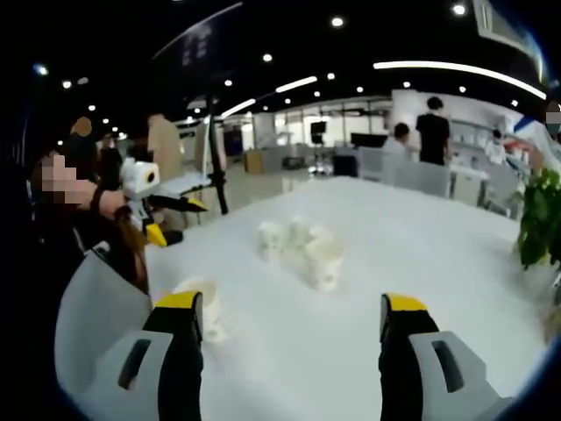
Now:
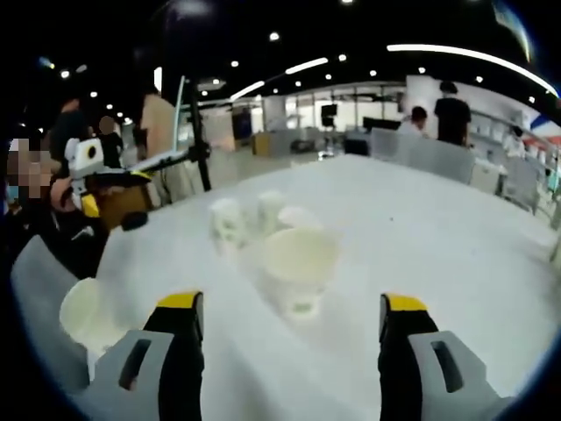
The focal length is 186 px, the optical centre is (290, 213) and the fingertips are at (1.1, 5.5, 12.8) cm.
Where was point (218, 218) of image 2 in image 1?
[267, 235]
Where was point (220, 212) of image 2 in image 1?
[268, 230]
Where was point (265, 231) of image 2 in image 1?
[296, 242]
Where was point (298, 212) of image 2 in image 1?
[321, 229]
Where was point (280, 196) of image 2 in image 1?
[305, 218]
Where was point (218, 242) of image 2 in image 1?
[264, 252]
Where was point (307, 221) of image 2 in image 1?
[324, 234]
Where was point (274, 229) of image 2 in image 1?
[305, 241]
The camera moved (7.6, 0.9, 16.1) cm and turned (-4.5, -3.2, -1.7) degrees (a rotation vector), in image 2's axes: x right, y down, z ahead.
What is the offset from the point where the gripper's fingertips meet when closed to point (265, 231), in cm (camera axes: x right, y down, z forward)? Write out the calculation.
Same point in image 1: (296, 242)
Lens distortion: small
Without the rotation = (296, 242) rotated by (4.5, 3.2, 1.7) degrees = (306, 228)
Parallax in x = 306 - 265 = 41 px
Pixels from centre = 306 - 290 = 16 px
Depth = (focal length * move right - pixels from centre * move ahead) / parallax = (186 * 7.6 - 16 * 16.1) / 41 = (1413.6 - 257.6) / 41 = 1156 / 41 = 28.2 cm
Right of the camera = (x - centre x) * depth / focal length = (265 - 290) * 28.2 / 186 = -3.8 cm
Down from the camera = (y - centre y) * depth / focal length = (231 - 213) * 28.2 / 186 = 2.7 cm
Offset = (right, down, depth) - fingertips = (-3.8, 2.7, 28.2) - (1.1, 5.5, 12.8) = (-4.9, -2.8, 15.4) cm
Would the fingertips close on that exact spot? no
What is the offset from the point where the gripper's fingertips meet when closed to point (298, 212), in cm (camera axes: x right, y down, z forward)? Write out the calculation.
Same point in image 1: (321, 229)
Lens distortion: small
Without the rotation = (321, 229) rotated by (4.5, 3.2, 1.7) degrees = (331, 216)
Parallax in x = 331 - 298 = 33 px
Pixels from centre = 331 - 290 = 41 px
Depth = (focal length * move right - pixels from centre * move ahead) / parallax = (186 * 7.6 - 41 * 16.1) / 33 = (1413.6 - 660.1) / 33 = 753.5 / 33 = 22.8 cm
Right of the camera = (x - centre x) * depth / focal length = (298 - 290) * 22.8 / 186 = 1.0 cm
Down from the camera = (y - centre y) * depth / focal length = (212 - 213) * 22.8 / 186 = -0.1 cm
Offset = (right, down, depth) - fingertips = (1.0, -0.1, 22.8) - (1.1, 5.5, 12.8) = (-0.1, -5.6, 10.0) cm
Would the fingertips close on that exact spot? no
